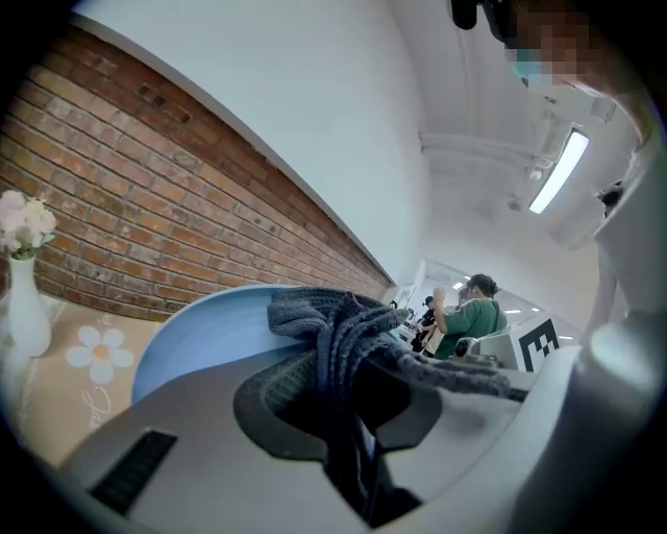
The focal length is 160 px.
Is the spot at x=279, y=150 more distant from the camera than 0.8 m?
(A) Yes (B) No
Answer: B
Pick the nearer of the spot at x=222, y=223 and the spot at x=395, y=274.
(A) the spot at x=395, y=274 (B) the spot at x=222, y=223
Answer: B
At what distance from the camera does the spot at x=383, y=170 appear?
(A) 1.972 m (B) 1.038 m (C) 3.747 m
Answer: B
